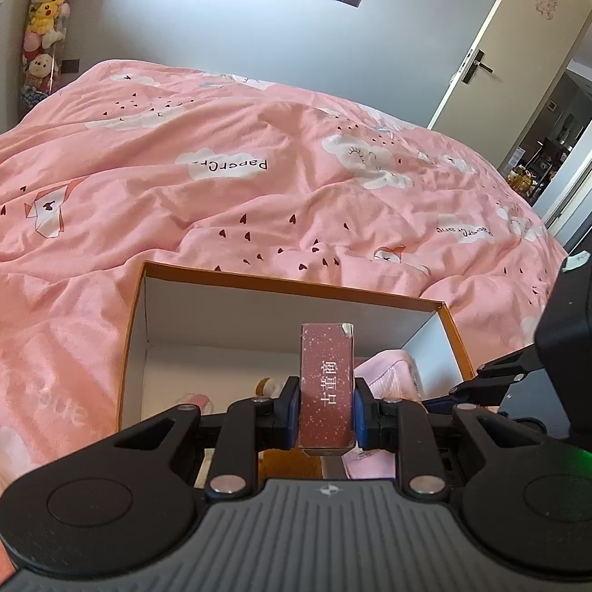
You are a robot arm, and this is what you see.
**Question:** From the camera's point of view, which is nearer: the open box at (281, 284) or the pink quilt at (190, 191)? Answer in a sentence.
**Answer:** The open box at (281, 284) and the pink quilt at (190, 191) differ in depth, and the closer of them is the open box.

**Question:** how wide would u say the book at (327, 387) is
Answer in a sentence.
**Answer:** The width of the book at (327, 387) is 2.1 cm.

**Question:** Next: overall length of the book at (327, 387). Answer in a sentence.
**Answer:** The longest measurement of the book at (327, 387) is around 5.3 cm.

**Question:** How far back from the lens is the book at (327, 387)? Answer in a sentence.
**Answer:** The depth of the book at (327, 387) is 13.1 cm.

